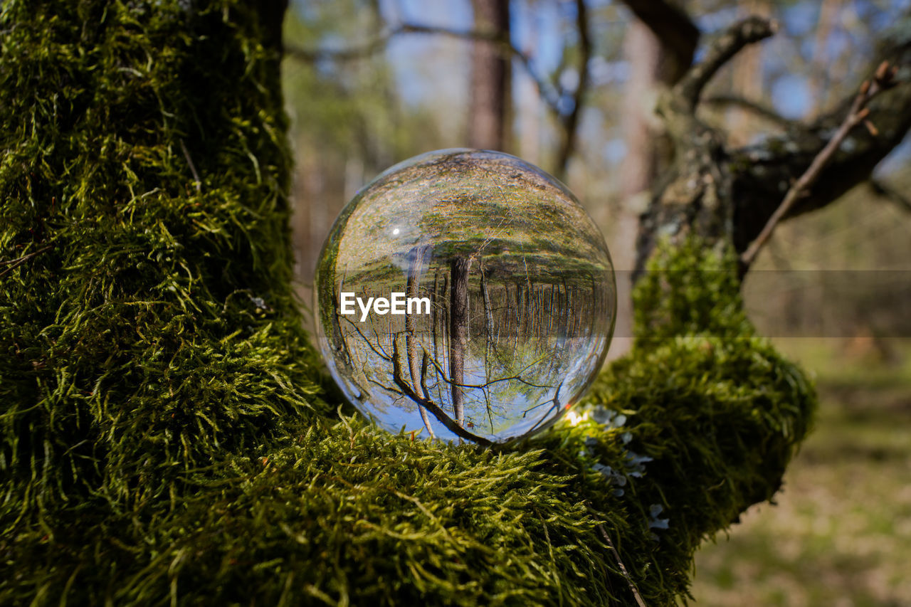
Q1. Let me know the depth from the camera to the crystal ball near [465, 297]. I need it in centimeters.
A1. 14.0 centimeters

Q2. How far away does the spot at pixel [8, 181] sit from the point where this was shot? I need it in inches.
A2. 5.9 inches

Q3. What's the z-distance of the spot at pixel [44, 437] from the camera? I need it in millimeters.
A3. 128 millimeters

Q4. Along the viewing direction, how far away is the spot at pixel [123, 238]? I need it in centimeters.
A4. 14.9 centimeters

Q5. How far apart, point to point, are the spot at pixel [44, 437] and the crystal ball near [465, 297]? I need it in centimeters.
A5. 9.6 centimeters

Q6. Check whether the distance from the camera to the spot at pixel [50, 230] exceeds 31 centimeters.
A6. no

